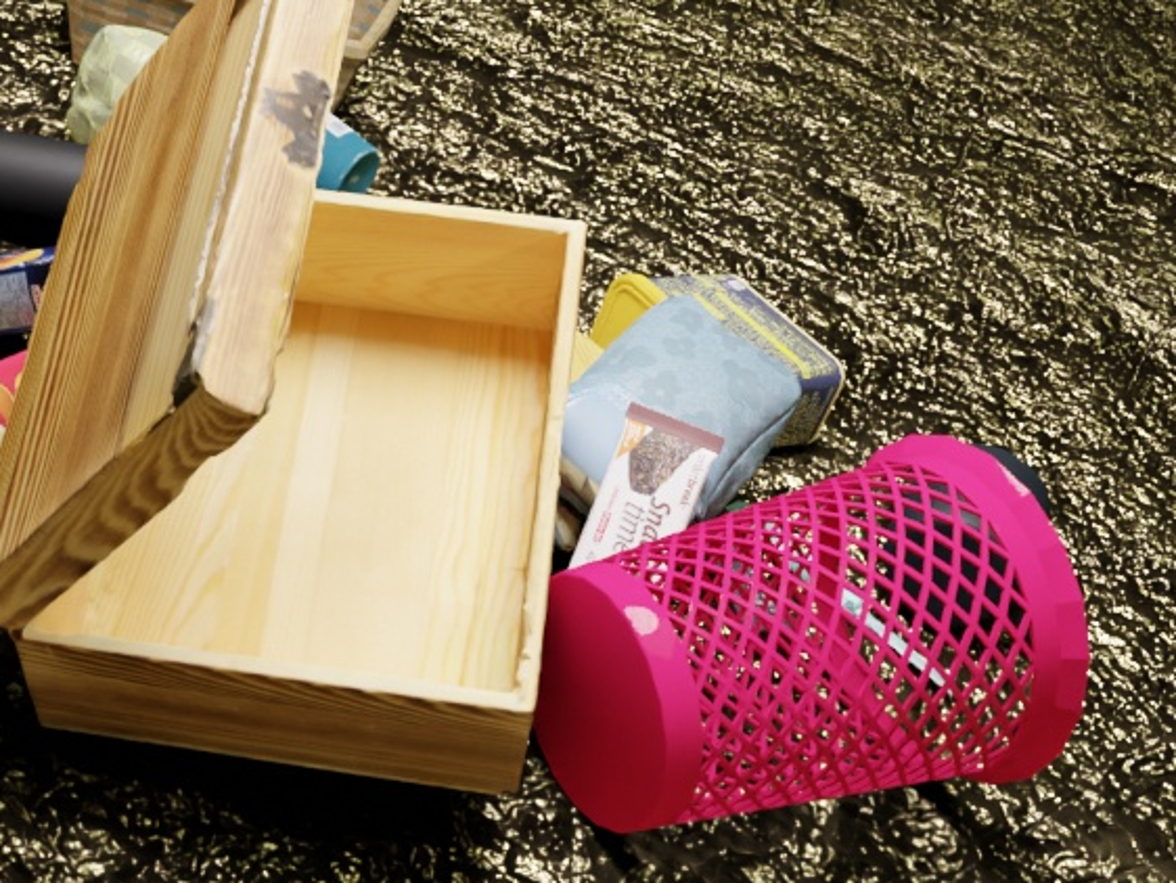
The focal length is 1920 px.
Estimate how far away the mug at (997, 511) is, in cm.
115.9
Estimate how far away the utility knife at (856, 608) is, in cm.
114.0
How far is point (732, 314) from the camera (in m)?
1.242
